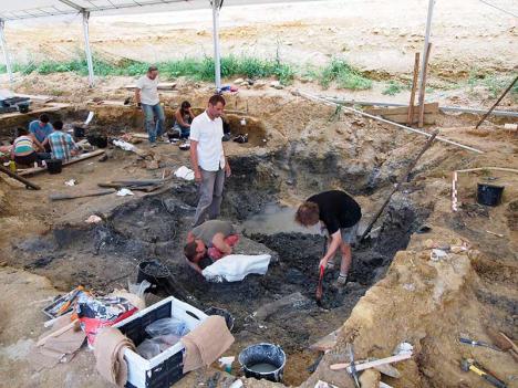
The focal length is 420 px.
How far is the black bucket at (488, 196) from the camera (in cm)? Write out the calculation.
Endpoints: (476, 194), (502, 194)
Physical span ≈ 35.1 cm
Apparent span = 502 - 476 = 26 px
Depth = focal length · physical span / apparent span = 420 · 35.1 / 26 = 567.0 cm
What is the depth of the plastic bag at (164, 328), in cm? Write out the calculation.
Endpoints: (145, 328), (189, 329)
Physical span ≈ 38.7 cm
Apparent span = √((189 - 145)² + (329 - 328)²) = 44 px
Depth = focal length · physical span / apparent span = 420 · 38.7 / 44 = 369.4 cm
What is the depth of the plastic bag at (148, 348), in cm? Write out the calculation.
Endpoints: (140, 355), (157, 342)
Physical span ≈ 17.8 cm
Apparent span = √((157 - 140)² + (355 - 342)²) = 21 px
Depth = focal length · physical span / apparent span = 420 · 17.8 / 21 = 356.0 cm
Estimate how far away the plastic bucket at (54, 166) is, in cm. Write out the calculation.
Endpoints: (46, 165), (63, 165)
Physical span ≈ 35.6 cm
Apparent span = 63 - 46 = 17 px
Depth = focal length · physical span / apparent span = 420 · 35.6 / 17 = 879.5 cm
